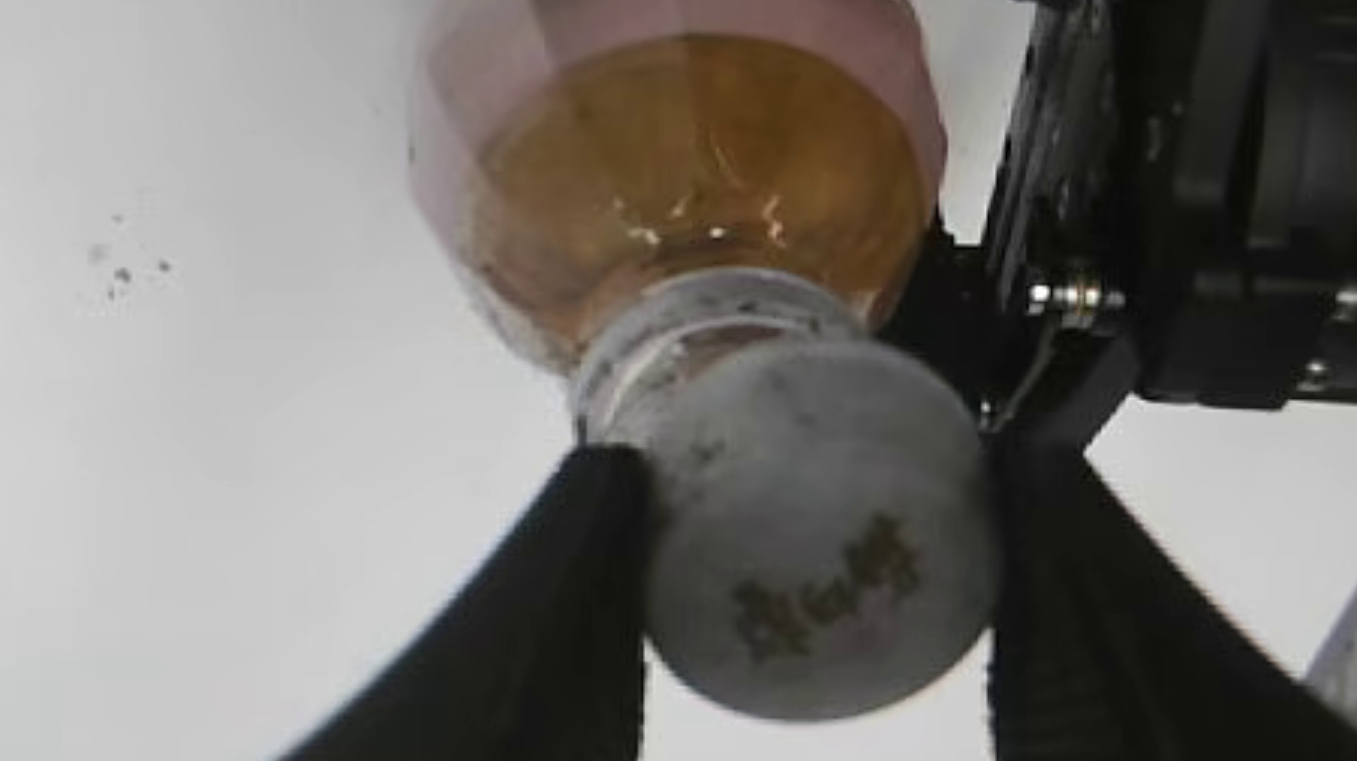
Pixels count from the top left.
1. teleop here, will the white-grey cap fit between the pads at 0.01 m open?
No
